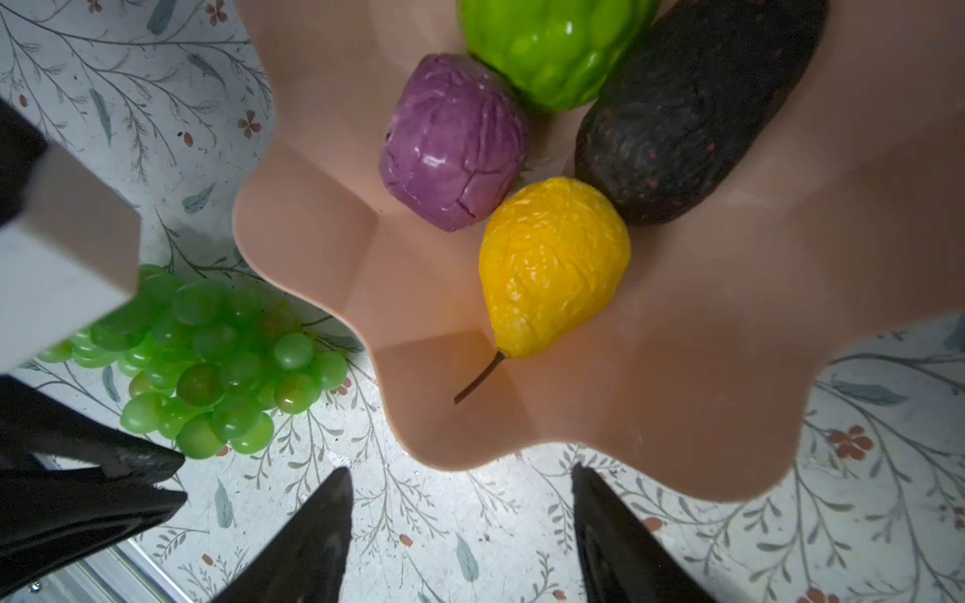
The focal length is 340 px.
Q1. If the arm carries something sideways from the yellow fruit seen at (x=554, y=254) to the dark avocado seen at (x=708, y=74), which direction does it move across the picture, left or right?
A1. Right

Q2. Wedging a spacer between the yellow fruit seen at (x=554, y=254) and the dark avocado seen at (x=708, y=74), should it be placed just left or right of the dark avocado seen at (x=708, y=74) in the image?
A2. Left

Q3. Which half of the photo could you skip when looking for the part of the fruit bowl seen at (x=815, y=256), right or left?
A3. Left

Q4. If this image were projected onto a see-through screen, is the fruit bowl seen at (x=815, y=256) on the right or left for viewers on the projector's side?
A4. Right

